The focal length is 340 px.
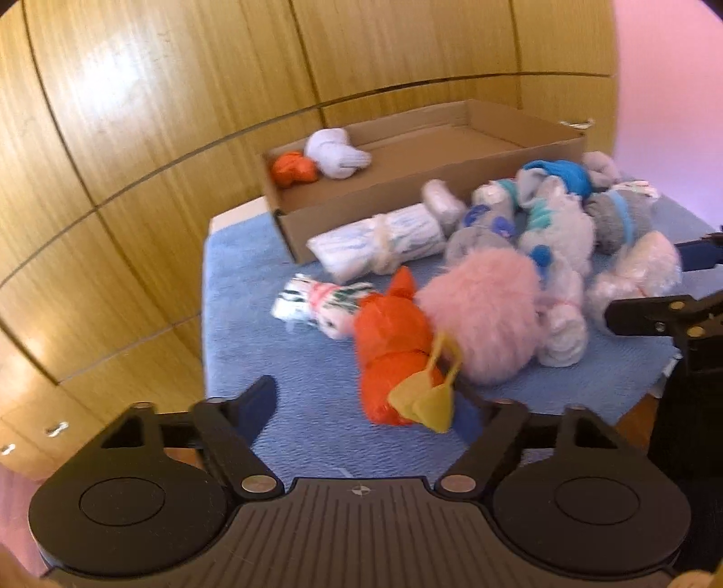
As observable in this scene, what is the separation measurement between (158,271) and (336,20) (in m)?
0.426

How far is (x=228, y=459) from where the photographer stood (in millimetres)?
65

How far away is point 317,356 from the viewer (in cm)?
18.3

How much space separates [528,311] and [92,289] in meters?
0.557

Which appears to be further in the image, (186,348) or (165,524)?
(186,348)

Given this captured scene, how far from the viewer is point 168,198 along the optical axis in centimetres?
38.2

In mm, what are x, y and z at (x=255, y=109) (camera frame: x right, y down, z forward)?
(-133, -238, 360)

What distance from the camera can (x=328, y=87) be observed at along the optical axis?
1.204 ft

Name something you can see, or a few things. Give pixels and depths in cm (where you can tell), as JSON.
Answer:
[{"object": "blue cloth", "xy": [253, 316], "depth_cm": 22.0}, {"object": "yellow tag", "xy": [427, 400]}, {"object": "pink fluffy ball", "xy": [486, 316], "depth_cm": 13.9}]

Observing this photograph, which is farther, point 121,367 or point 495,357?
point 121,367

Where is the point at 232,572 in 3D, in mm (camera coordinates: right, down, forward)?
(-19, 40, 34)

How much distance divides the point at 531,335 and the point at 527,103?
0.465m

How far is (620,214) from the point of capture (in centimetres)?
17.1

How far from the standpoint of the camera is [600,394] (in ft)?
0.429

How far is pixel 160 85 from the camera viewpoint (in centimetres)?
29.1

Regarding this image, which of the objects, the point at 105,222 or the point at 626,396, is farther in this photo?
the point at 105,222

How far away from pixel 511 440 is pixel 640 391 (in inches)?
4.75

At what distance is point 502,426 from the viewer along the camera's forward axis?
79 mm
